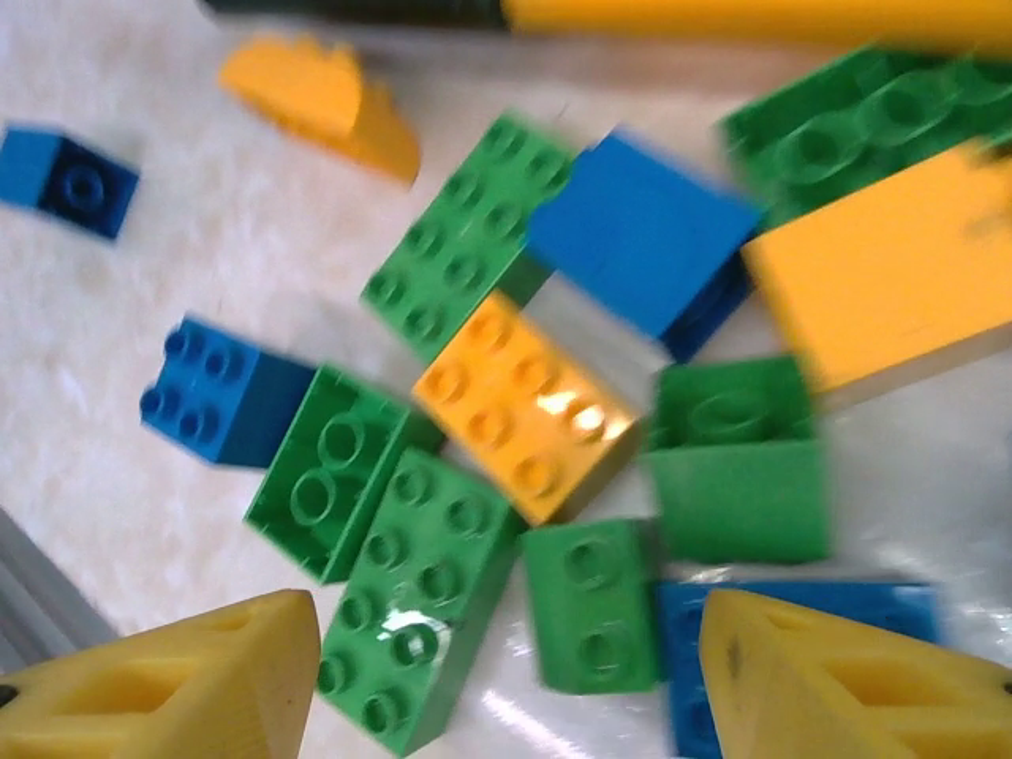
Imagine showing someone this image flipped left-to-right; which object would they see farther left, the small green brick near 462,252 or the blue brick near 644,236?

the blue brick

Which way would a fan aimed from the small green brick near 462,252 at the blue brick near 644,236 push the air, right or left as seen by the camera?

right

